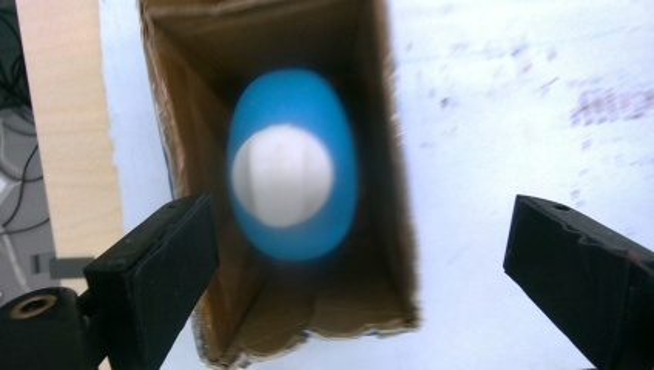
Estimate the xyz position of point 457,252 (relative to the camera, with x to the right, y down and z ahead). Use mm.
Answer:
(117, 60, 302)

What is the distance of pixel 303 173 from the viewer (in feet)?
0.341

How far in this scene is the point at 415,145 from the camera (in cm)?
29.9

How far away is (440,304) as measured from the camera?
0.996ft

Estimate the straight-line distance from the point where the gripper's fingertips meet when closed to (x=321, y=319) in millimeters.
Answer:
70

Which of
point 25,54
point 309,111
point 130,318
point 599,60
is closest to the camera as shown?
point 130,318

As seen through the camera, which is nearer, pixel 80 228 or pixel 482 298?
pixel 482 298

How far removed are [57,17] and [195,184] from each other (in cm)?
30.0

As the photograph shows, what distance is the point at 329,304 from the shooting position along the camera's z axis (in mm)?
171

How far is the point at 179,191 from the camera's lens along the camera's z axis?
143 mm

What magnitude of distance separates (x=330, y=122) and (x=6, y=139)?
1235 mm

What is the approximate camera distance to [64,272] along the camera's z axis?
328 mm

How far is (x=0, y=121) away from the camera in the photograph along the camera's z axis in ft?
3.115

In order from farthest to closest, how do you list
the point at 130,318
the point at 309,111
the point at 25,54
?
the point at 25,54, the point at 309,111, the point at 130,318

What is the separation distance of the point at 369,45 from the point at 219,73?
0.356ft

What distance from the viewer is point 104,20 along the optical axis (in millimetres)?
308

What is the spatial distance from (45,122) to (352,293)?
342 millimetres

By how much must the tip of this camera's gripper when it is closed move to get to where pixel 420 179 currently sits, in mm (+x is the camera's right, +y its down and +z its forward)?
(74, -13, 186)

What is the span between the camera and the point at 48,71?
12.57 inches

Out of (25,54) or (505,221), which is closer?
(505,221)

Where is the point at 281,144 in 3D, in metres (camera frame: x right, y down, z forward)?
(-0.014, -0.013, 0.103)

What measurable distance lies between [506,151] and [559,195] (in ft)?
0.202

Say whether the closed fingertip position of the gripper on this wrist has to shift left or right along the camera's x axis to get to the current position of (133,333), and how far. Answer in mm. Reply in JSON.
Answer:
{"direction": "left", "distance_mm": 46}

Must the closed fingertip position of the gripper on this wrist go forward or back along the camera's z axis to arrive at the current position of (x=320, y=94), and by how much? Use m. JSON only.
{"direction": "forward", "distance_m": 0.024}

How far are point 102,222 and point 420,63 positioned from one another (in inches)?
13.20

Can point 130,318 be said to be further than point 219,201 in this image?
No

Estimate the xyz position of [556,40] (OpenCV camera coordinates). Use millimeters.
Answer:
(203, -129, 294)
